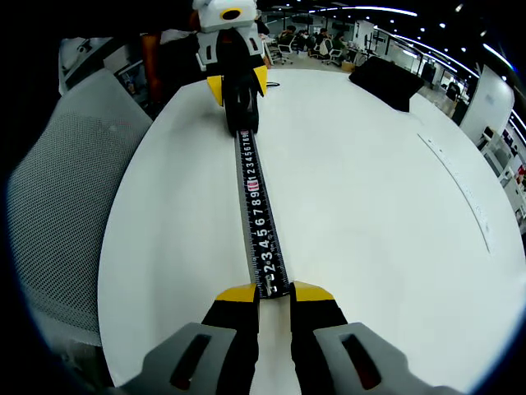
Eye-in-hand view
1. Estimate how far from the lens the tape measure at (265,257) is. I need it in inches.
Around 5.1 in.
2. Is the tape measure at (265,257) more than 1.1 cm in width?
Yes.
